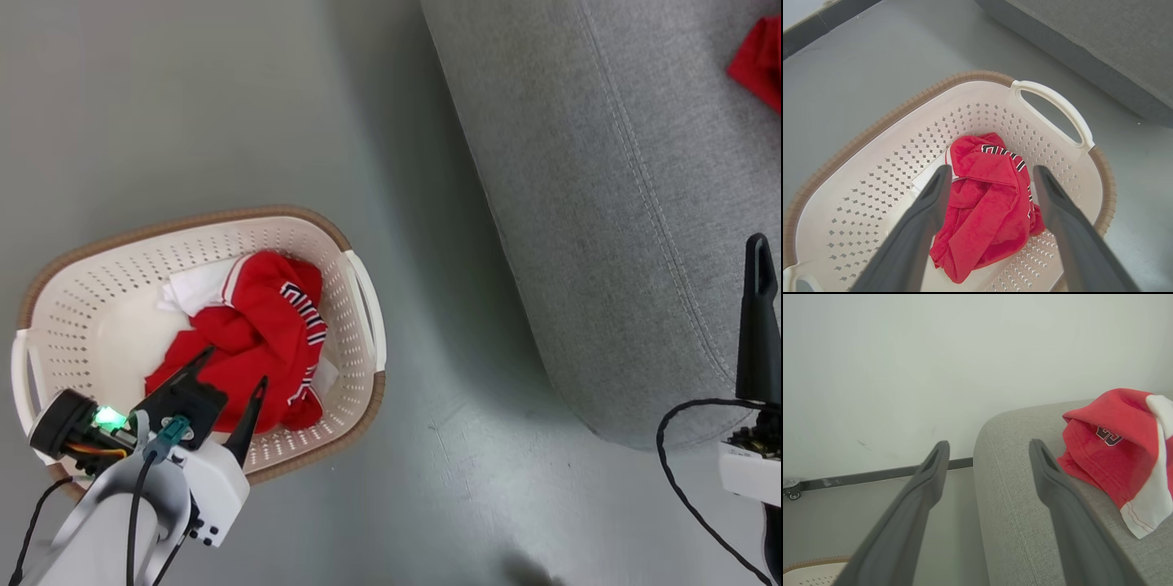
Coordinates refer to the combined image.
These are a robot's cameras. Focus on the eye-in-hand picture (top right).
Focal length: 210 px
**Estimate the distance between the camera and the clothing at (989,207). I need it in millimetres.**
270 mm.

**which one closer to camera, point (953,109) or the basket at (866,131)?**
Should be the basket at (866,131).

**What is the direct line distance between the clothing at (989,207) and the basket at (866,131)? I need it in millimetres.**
roughly 171 mm

**From where this photo was taken, how far away is point (959,252)? I need it in millimetres.**
Approximately 264 mm.

